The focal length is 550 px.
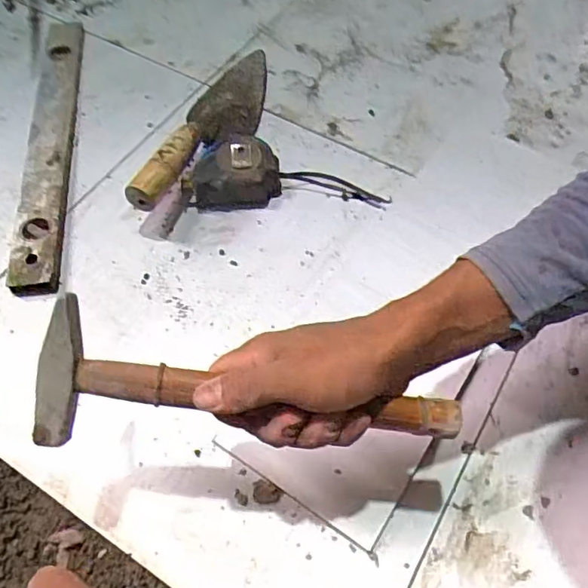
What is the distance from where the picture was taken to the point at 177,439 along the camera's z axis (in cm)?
50.4

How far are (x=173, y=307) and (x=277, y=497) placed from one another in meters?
0.221

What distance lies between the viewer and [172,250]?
2.032 ft

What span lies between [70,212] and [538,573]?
0.596 meters

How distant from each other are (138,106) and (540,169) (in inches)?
21.09

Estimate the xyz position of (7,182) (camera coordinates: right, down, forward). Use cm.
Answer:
(-34.5, -13.5, 66.8)

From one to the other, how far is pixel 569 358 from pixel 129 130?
59.7cm

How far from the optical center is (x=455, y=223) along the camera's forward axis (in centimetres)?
65.3

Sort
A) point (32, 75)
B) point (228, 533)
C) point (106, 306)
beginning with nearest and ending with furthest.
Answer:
point (228, 533)
point (106, 306)
point (32, 75)

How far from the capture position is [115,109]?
0.754m

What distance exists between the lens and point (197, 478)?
1.606ft

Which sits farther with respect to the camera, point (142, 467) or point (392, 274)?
point (392, 274)

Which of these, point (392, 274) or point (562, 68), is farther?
point (562, 68)

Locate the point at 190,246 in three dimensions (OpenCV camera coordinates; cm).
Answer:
(-11.6, -5.4, 62.1)

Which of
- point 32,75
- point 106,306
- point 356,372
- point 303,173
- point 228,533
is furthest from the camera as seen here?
point 32,75

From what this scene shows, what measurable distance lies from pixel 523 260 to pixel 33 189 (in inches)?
21.13

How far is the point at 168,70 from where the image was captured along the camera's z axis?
789 mm

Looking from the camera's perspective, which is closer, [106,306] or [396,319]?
[396,319]

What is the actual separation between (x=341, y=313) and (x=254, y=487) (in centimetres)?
19.5

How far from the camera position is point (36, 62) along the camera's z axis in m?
0.745

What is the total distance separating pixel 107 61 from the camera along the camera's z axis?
0.786 meters

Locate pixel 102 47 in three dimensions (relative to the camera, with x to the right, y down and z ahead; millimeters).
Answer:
(-281, -363, 814)

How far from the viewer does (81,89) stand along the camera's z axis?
29.76 inches
